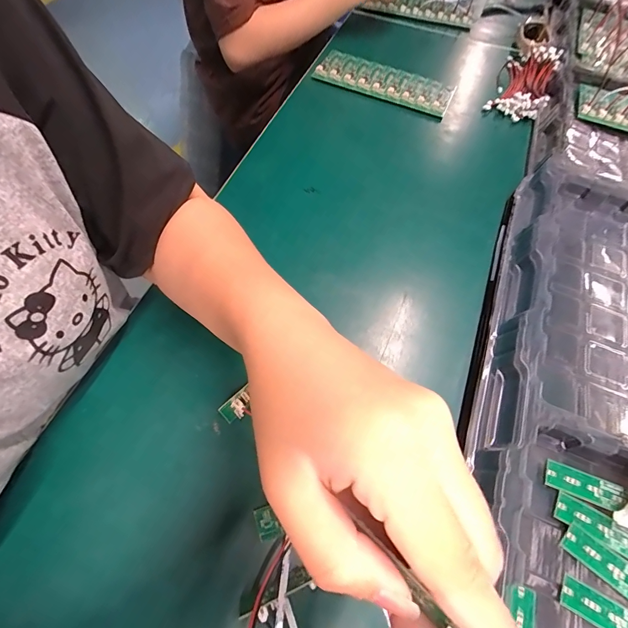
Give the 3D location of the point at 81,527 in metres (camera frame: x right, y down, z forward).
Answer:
(-0.158, 0.145, 0.242)

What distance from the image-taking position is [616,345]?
0.296 metres

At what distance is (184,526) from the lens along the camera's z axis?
0.780 feet

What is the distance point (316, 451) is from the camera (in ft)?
0.352

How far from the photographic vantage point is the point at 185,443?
0.881 ft

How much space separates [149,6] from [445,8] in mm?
964

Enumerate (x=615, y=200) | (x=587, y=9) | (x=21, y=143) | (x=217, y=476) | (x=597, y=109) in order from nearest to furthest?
(x=21, y=143) < (x=217, y=476) < (x=615, y=200) < (x=597, y=109) < (x=587, y=9)

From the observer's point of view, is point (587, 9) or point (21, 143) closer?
point (21, 143)

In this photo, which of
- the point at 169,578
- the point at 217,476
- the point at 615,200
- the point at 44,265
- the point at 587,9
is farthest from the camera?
the point at 587,9

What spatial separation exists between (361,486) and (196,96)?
105.6 cm

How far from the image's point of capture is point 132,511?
0.801 ft

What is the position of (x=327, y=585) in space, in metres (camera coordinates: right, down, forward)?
(0.004, 0.079, 0.103)

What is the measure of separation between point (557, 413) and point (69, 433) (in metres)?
0.353

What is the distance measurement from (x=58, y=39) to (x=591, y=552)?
42.8 cm

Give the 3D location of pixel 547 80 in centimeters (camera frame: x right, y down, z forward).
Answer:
(34.8, -34.8, 52.9)

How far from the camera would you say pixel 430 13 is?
2.016ft

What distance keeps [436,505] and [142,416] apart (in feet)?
0.824

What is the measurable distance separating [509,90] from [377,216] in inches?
10.19

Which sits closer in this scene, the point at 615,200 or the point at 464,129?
the point at 615,200

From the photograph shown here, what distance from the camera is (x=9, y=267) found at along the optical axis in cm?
18.5

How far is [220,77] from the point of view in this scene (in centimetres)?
72.0

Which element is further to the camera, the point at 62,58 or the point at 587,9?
the point at 587,9

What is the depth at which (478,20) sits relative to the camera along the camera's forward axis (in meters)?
0.627
